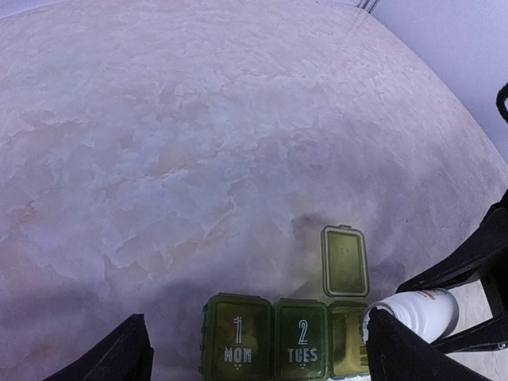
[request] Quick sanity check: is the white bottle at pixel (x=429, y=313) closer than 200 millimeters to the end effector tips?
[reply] Yep.
